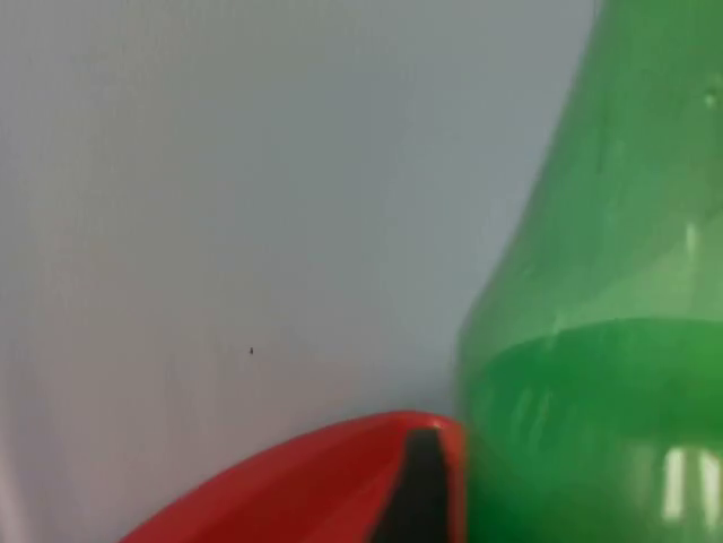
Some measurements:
What depth would a depth sensor at the camera report for the spot at (346, 111)? Answer in millimeters.
=> 296
Give the 3D distance separating the spot at (480, 22) and the spot at (346, 111). Answer in millimeters.
=> 98
Range to the spot at (336, 35)? Answer in millimeters.
=> 282
In this image, which is closer: the spot at (480, 22) or the spot at (145, 166)?
=> spot at (145, 166)
Looking at this photo, what's the depth of the spot at (89, 89)? Answer in millimeters.
=> 218
How much distance lies between the spot at (89, 89) and the spot at (336, 35), point to point? Answer in millimeters.
=> 105
In three-dimensional space, how far apart are the spot at (202, 301) and the spot at (468, 171)? Answer in millimeters.
=> 169
